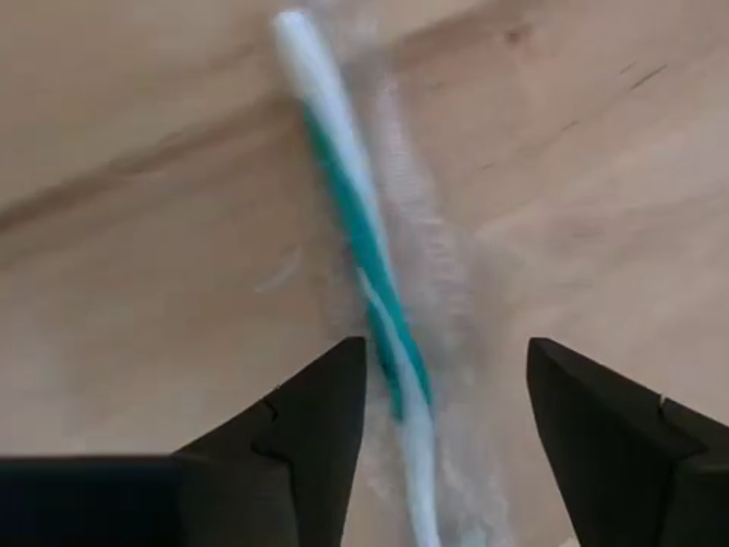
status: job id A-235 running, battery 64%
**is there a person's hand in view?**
no, no hand here

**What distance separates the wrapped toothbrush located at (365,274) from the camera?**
111 millimeters

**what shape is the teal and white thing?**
it's long, thin and mostly straight.

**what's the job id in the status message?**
the job id is A-235.

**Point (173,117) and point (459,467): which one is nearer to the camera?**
point (173,117)

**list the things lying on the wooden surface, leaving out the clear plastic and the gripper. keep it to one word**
stick

